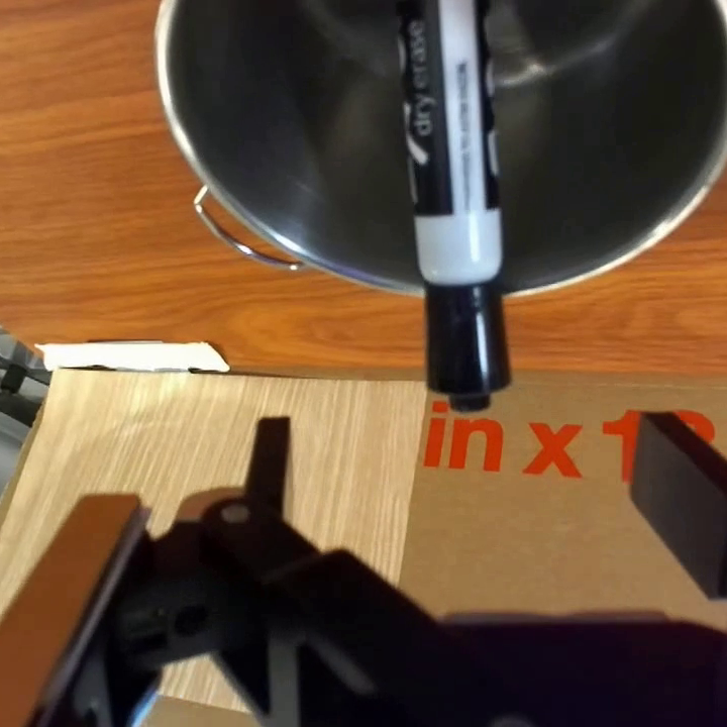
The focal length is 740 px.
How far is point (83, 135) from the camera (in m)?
0.25
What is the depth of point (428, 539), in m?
0.30
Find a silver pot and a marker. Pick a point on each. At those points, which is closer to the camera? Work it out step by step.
Silver pot: pixel (311, 177), depth ≈ 17.1 cm
Marker: pixel (458, 131), depth ≈ 13.5 cm
Comparison: 13.5 < 17.1
Answer: marker
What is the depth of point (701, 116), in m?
0.13
